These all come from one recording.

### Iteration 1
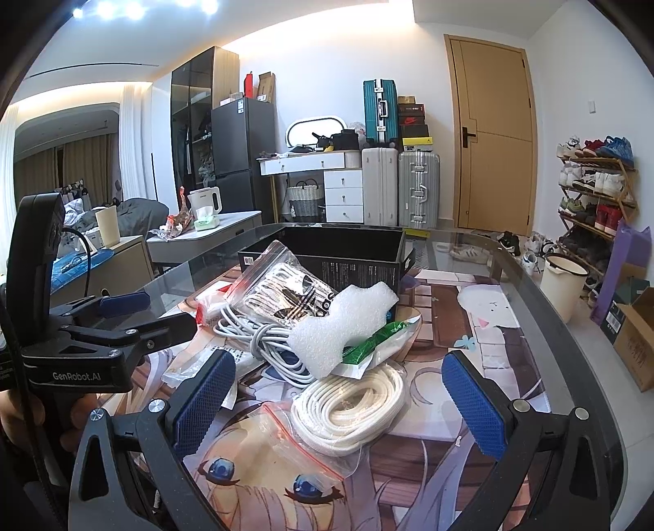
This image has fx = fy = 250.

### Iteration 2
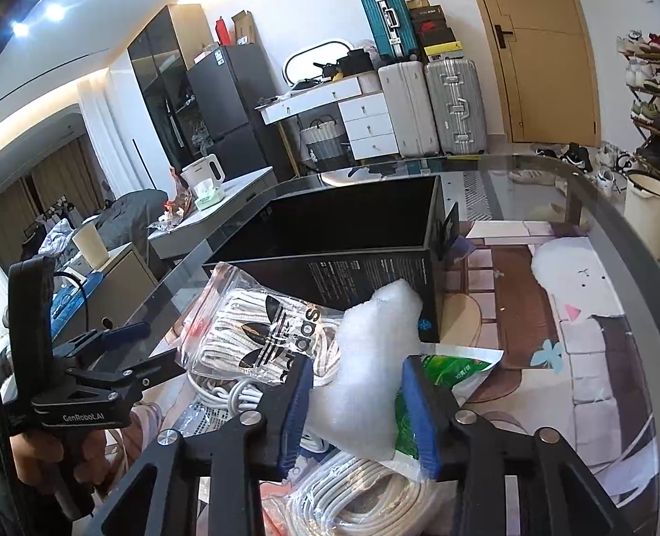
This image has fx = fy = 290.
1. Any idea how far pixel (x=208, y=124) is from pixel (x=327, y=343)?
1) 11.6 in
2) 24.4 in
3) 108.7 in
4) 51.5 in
3
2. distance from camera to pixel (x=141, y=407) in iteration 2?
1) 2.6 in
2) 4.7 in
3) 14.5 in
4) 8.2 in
4
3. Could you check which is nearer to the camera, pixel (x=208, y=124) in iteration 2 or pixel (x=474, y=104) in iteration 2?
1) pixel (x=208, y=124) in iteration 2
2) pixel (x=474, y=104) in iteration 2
2
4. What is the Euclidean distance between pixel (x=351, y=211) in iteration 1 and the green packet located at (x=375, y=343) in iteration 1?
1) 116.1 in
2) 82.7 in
2
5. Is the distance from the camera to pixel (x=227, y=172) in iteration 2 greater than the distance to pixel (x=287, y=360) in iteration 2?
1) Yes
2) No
1
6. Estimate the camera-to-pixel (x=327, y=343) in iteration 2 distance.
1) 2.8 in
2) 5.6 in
2
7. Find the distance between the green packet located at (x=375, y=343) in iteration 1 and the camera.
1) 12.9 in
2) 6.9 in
2
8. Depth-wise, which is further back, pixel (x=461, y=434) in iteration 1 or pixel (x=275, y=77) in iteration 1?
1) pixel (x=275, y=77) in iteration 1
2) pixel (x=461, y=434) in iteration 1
1
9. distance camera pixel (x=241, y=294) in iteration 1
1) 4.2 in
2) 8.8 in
2
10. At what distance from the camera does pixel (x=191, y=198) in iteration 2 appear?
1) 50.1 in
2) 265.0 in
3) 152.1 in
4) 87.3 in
1
